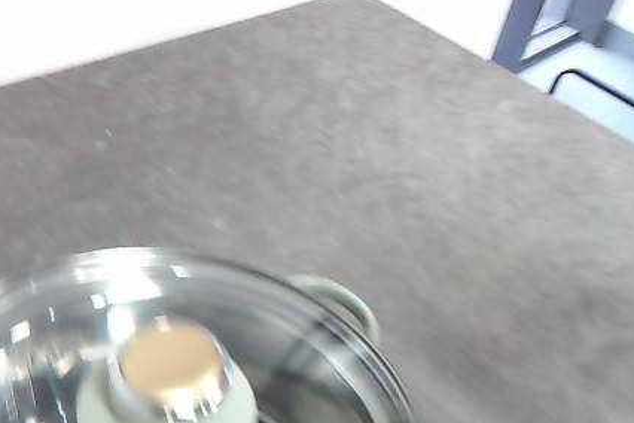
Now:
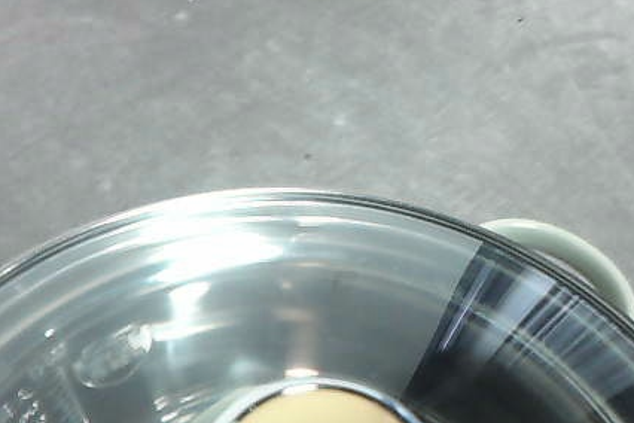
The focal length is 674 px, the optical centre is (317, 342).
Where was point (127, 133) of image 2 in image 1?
[56, 225]
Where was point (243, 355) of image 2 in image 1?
hidden
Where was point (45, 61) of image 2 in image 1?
out of view
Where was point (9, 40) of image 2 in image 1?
out of view
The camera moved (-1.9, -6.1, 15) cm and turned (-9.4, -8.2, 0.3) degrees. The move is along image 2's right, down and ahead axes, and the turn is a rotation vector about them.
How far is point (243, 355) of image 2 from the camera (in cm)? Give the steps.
In image 1: hidden, so can't triangulate
Depth by eye ≈ 20.6 cm
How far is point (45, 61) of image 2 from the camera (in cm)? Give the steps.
In image 1: out of view, so can't triangulate
Depth by eye ≈ 46.1 cm
